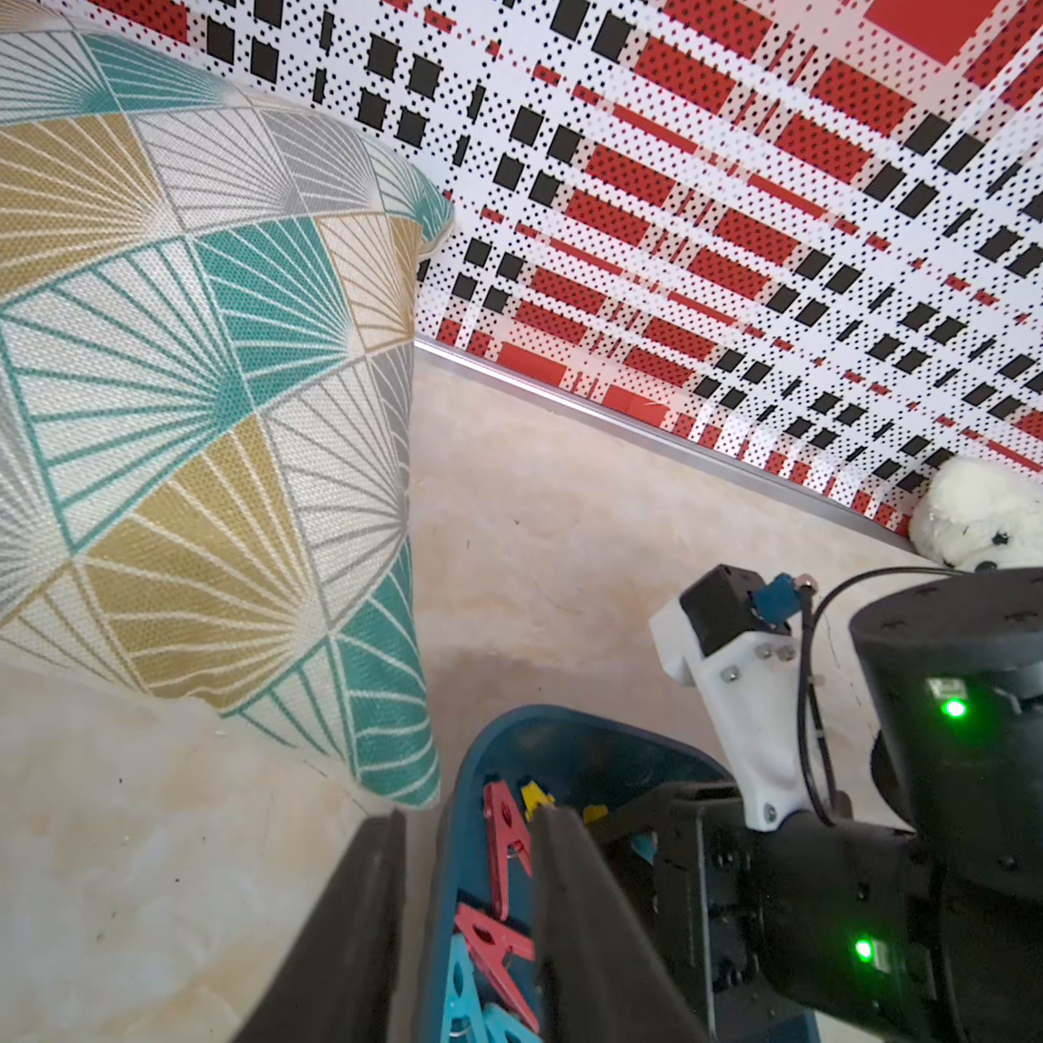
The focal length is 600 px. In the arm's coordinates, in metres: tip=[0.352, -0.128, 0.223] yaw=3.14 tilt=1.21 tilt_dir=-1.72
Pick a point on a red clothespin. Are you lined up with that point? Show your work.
Red clothespin: pixel (493, 941)
Where the gripper would land if lowered vertically: (273, 978)
Gap right in the image ≈ 0.093 m
Gap up in the image ≈ 0.014 m
Image right, in the arm's axes = (cos(yaw), sin(yaw)) = (cos(3.14), sin(3.14)) = (-1.000, 0.002)
Image up, in the arm's axes = (-sin(yaw), cos(yaw)) = (-0.002, -1.000)
Move = gap right × image right + gap up × image up = 0.093 × (-1.000, 0.002) + 0.014 × (-0.002, -1.000) = (-0.093, -0.014) m
Goal = tip + move = (0.352, -0.128) + (-0.093, -0.014) = (0.259, -0.142) m
Length of the move = √((-0.093)² + (-0.014)²) = 0.094 m
Lined up (within 0.02 m)? 0.094 ≥ 0.02, so no
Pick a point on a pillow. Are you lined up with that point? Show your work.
Pillow: pixel (7, 285)
Where the gripper would land if lowered vertically: (273, 978)
Gap right in the image ≈ -0.134 m
Gap up in the image ≈ 0.148 m
Image right, in the arm's axes = (cos(yaw), sin(yaw)) = (cos(3.14), sin(3.14)) = (-1.000, 0.002)
Image up, in the arm's axes = (-sin(yaw), cos(yaw)) = (-0.002, -1.000)
Move = gap right × image right + gap up × image up = -0.134 × (-1.000, 0.002) + 0.148 × (-0.002, -1.000) = (0.134, -0.148) m
Goal = tip + move = (0.352, -0.128) + (0.134, -0.148) = (0.486, -0.276) m
Length of the move = √(0.134² + (-0.148)²) = 0.200 m
Lined up (within 0.02 m)? 0.200 ≥ 0.02, so no
